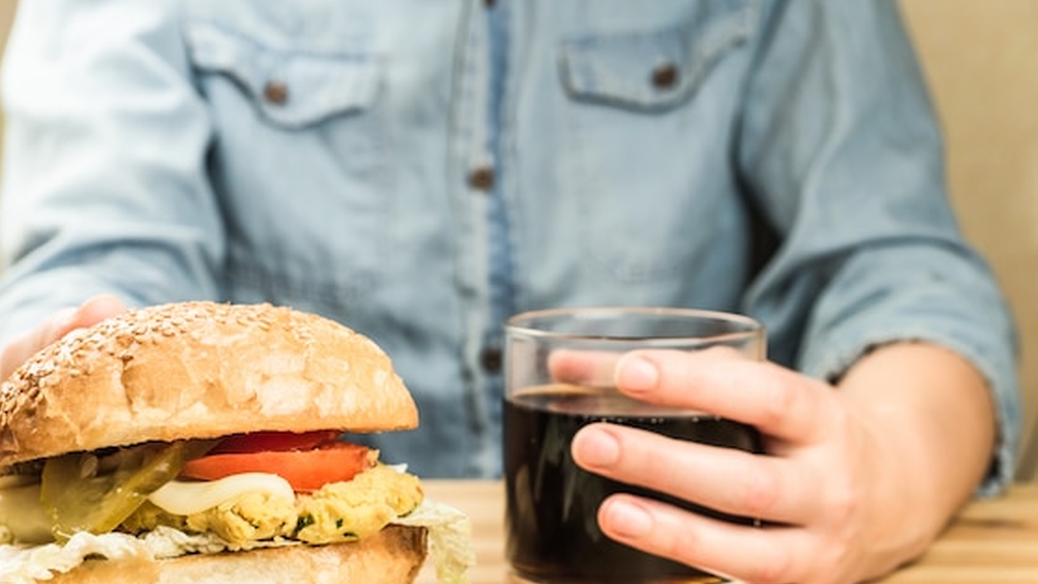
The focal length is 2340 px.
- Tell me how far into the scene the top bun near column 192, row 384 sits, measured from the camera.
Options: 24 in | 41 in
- 24 in
